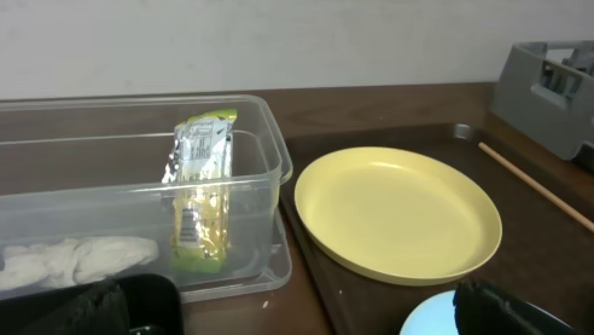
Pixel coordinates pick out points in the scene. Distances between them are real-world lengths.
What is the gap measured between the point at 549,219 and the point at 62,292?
16.58 inches

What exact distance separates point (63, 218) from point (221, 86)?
15.71 inches

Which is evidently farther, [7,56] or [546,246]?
[7,56]

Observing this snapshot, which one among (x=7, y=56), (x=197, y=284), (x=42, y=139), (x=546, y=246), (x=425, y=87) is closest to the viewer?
(x=197, y=284)

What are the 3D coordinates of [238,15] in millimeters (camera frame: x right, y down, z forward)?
(-83, -214, 547)

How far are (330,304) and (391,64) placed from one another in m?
0.463

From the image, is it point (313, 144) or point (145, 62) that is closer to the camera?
point (313, 144)

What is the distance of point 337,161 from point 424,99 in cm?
27.5

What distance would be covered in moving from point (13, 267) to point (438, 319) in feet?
0.868

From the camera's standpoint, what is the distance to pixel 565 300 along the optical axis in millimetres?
305

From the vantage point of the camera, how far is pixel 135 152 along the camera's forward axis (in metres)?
0.348

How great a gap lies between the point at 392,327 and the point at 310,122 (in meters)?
0.310

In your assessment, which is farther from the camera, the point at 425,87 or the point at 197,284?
the point at 425,87

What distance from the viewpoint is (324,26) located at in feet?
1.912

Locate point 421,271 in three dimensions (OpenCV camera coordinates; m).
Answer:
(0.100, 0.083, 0.317)

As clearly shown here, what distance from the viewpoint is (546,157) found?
1.608ft

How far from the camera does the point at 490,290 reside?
0.084 m

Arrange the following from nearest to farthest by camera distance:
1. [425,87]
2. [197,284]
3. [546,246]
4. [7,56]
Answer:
[197,284], [546,246], [7,56], [425,87]

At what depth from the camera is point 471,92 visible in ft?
2.159

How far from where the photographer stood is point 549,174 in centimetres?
43.3

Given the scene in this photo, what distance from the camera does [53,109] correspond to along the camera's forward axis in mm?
311

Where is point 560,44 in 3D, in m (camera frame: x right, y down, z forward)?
(0.392, -0.184, 0.584)

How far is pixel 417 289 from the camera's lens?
11.98 inches
